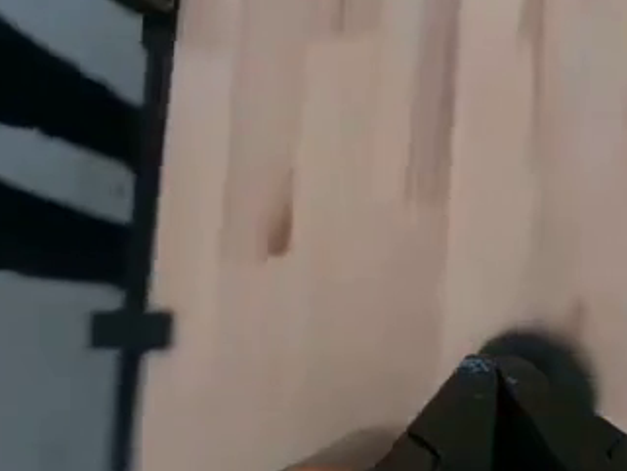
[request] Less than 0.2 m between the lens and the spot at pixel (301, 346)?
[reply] No
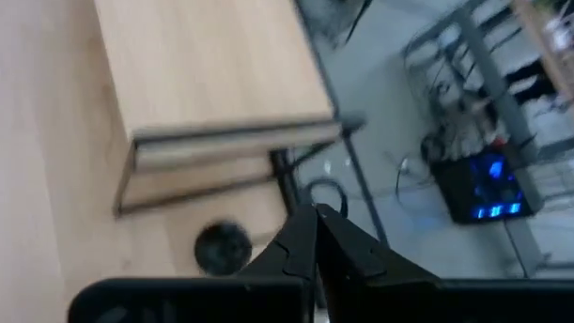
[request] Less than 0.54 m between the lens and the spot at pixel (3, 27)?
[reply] Yes
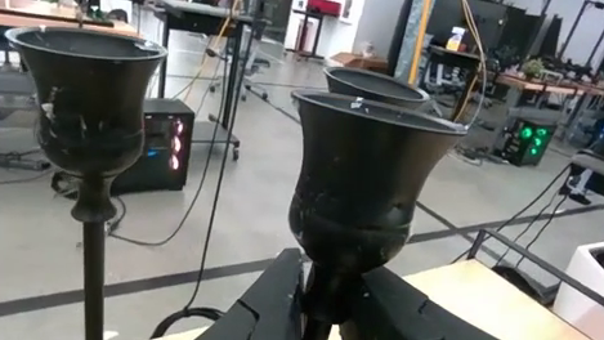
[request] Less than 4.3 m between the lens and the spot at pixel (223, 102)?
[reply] Yes
